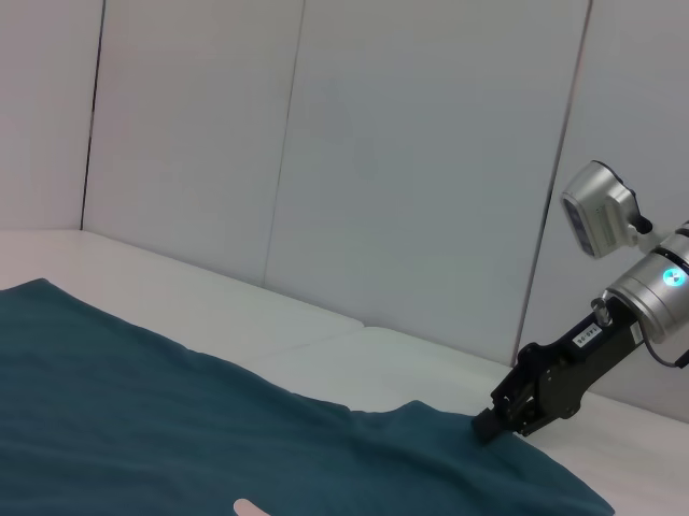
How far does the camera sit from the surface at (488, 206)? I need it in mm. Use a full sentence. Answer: The distance from the camera to the surface at (488, 206) is 808 mm.
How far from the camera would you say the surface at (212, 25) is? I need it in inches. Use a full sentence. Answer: In this image, the depth of the surface at (212, 25) is roughly 39.3 in.
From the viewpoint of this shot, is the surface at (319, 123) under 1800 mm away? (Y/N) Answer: Y
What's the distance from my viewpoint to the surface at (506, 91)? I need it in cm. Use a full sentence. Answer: From the viewpoint of this photo, the surface at (506, 91) is 78.8 cm away.
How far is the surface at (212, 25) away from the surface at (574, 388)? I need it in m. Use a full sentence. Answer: The distance from the surface at (212, 25) to the surface at (574, 388) is 0.761 m.
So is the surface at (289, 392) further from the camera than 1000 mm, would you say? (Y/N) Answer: N
